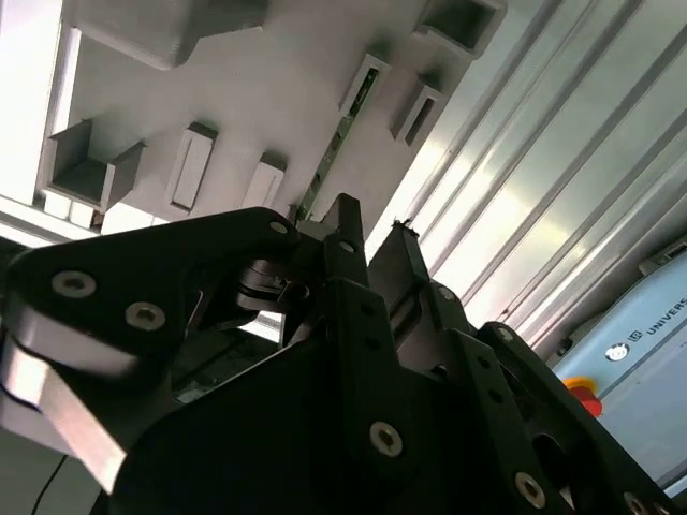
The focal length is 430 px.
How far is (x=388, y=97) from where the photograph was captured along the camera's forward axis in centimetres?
25.5

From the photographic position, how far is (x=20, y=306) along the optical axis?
6.2cm

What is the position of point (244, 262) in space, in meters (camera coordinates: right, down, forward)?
(-0.023, 0.002, 0.099)

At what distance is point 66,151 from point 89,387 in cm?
23.6

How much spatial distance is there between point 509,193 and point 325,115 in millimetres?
140

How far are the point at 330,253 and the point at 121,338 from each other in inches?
2.22

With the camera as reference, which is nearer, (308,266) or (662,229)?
(308,266)

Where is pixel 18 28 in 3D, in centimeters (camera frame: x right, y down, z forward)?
(-18.6, -13.1, 24.3)

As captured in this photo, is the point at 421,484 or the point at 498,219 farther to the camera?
the point at 498,219

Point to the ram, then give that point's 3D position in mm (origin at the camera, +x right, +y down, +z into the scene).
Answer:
(341, 134), at (0, -75, 263)

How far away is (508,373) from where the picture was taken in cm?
10.8

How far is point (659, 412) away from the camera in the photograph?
36.7 cm

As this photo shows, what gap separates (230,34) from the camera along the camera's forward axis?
237mm

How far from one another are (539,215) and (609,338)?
4.23 inches

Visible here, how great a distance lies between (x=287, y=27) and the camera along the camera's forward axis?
236 mm

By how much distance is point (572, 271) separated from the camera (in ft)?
1.090

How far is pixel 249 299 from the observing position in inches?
4.18
